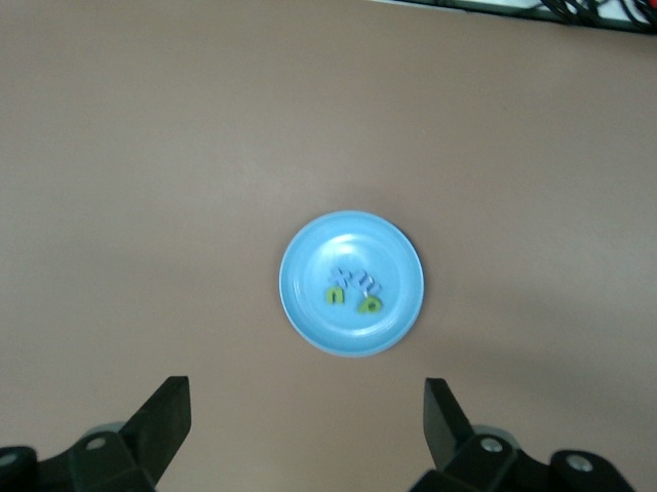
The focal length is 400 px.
Point (561,247) has a depth from the camera of 526 mm.
The estimated depth of point (171,394) from the camera is 134 mm.
Point (171,394) and point (209,436) are 552 mm apart.
Measured from the camera, point (576,277) is 524 mm away.
The depth of point (209,436) is 613 mm.
